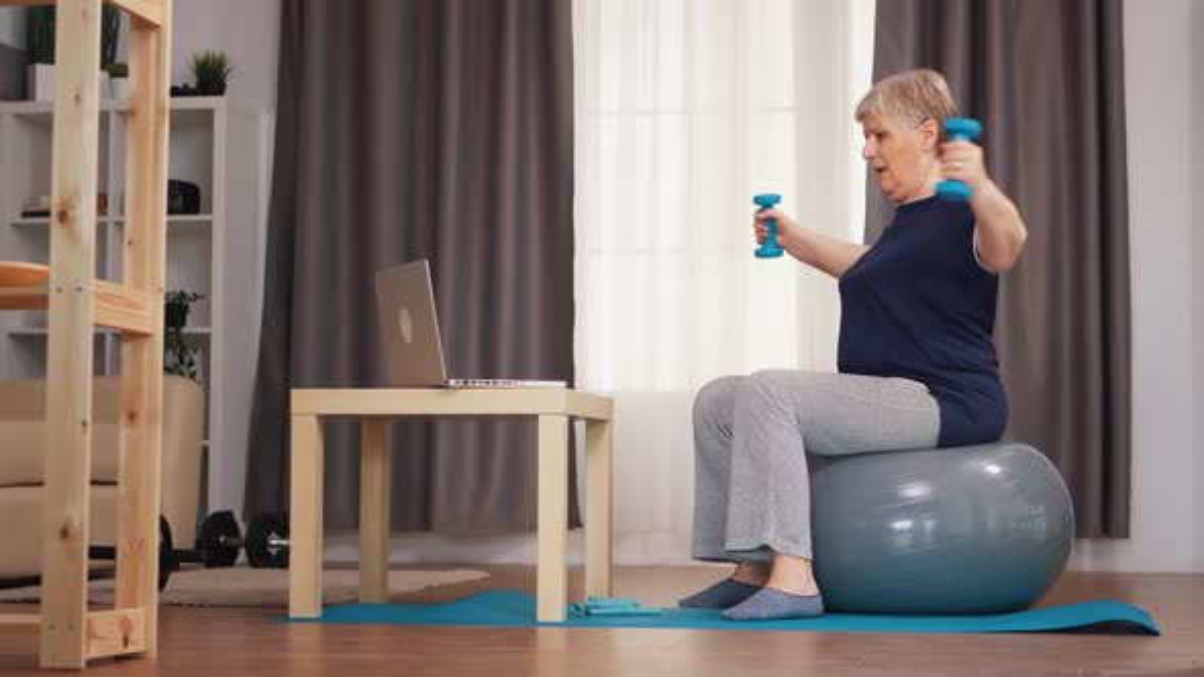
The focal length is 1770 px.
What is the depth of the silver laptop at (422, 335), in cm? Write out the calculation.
Edge pixels: (387, 382), (566, 382)
Actual size ≈ 35.5 cm
Size in the image = 566 - 387 = 179 px
Depth = focal length × actual size / size in the image = 1770 × 35.5 / 179 = 351.0 cm
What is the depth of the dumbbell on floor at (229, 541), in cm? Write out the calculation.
Edge pixels: (196, 539), (289, 540)
Actual size ≈ 23.9 cm
Size in the image = √((289 - 196)² + (540 - 539)²) = 93 px
Depth = focal length × actual size / size in the image = 1770 × 23.9 / 93 = 454.9 cm
